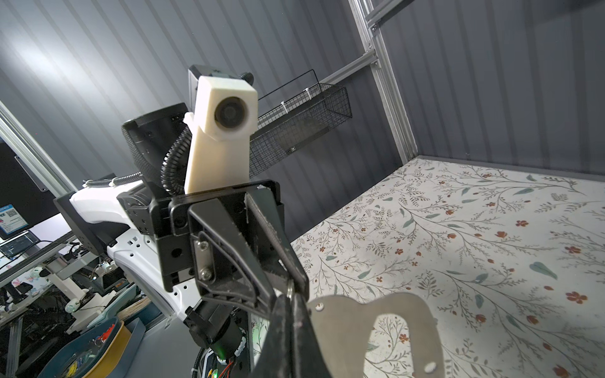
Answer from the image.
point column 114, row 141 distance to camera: 607 mm
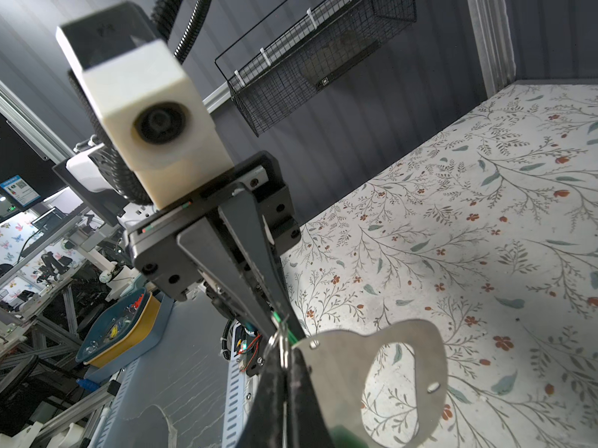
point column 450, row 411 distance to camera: 272 mm
